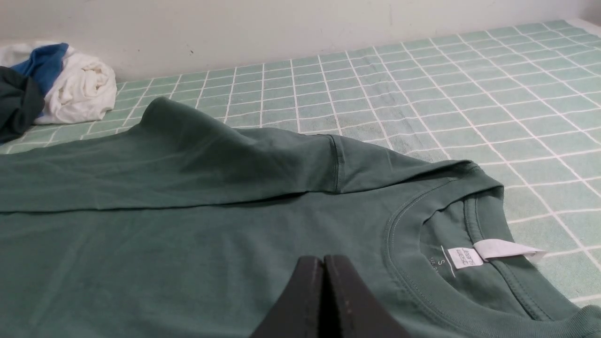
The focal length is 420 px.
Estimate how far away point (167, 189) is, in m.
0.45
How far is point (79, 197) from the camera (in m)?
0.45
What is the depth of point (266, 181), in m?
0.41
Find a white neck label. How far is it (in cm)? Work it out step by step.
Location: (469, 257)
Endpoints: (451, 259), (478, 254)
Apparent span = √((478 - 451)² + (259 - 254)²) = 27 px
Real span ≈ 2.0 cm
Depth = focal length × real span / apparent span = 420 × 2.0 / 27 = 31.1 cm
